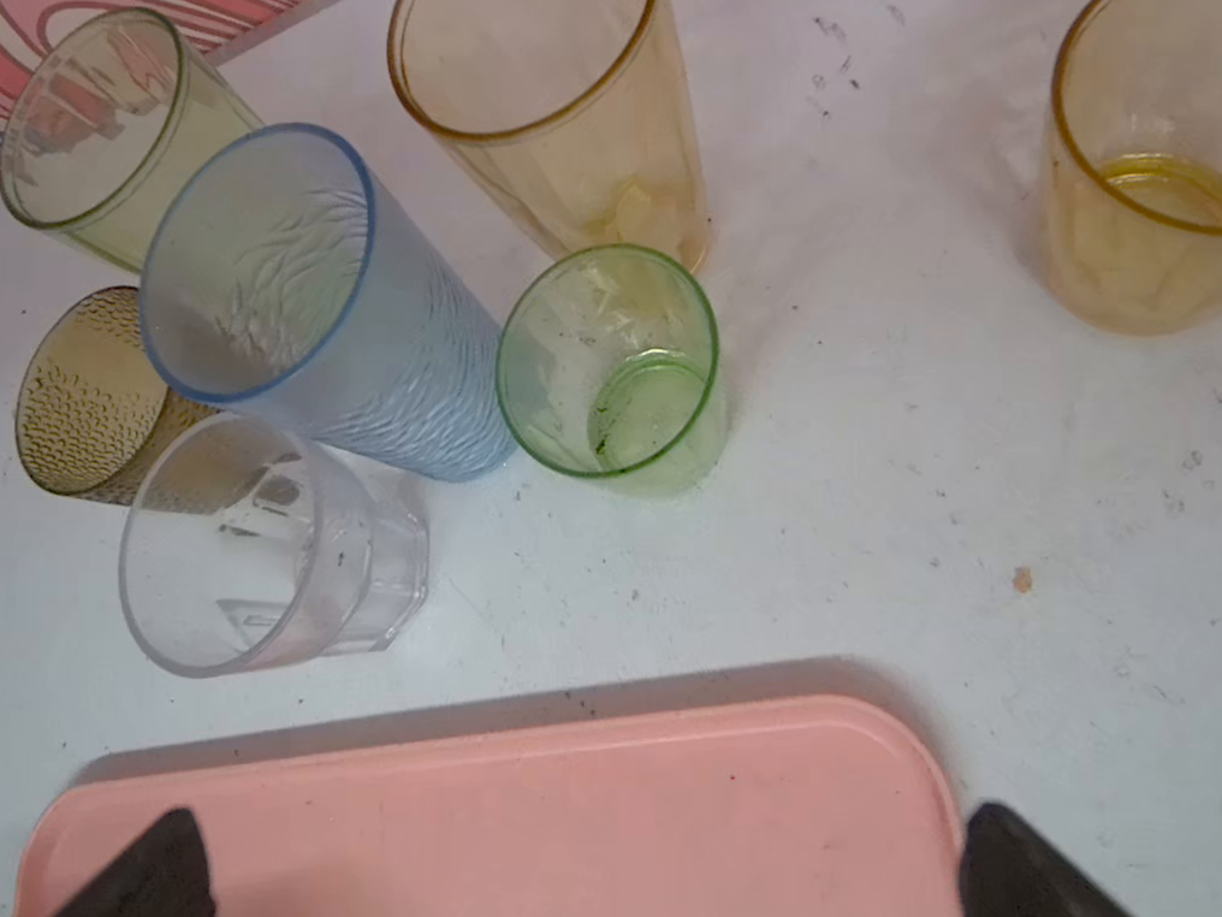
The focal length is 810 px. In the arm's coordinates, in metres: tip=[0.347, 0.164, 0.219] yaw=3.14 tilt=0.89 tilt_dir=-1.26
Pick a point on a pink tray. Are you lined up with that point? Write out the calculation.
Pink tray: at (612, 916)
Going straight down, the gripper lands at: (777, 761)
Error right in the image ≈ -0.060 m
Error up in the image ≈ -0.046 m
Image right, in the arm's axes = (cos(yaw), sin(yaw)) = (cos(3.14), sin(3.14)) = (-1.000, 0.002)
Image up, in the arm's axes = (-sin(yaw), cos(yaw)) = (-0.002, -1.000)
Move = error right × image right + error up × image up = -0.060 × (-1.000, 0.002) + (-0.046) × (-0.002, -1.000) = (0.060, 0.046) m
New position = tip + move = (0.347, 0.164) + (0.060, 0.046) = (0.407, 0.210) m
Length of the move = √(0.060² + 0.046²) = 0.076 m
Lined up (within 0.02 m)? 0.076 ≥ 0.02, so no
